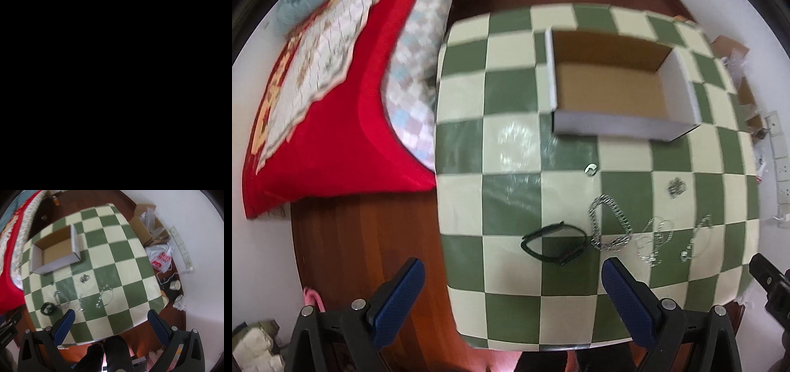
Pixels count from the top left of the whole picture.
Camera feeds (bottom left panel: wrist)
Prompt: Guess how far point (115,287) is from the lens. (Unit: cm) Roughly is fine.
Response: 28 cm.

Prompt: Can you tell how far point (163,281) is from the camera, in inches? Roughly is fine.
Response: 29 in.

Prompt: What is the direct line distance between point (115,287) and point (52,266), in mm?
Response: 226 mm.

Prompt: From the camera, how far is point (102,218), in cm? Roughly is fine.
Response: 29 cm.

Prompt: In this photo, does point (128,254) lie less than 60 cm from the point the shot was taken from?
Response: Yes.

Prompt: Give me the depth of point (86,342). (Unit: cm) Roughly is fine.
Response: 26 cm.

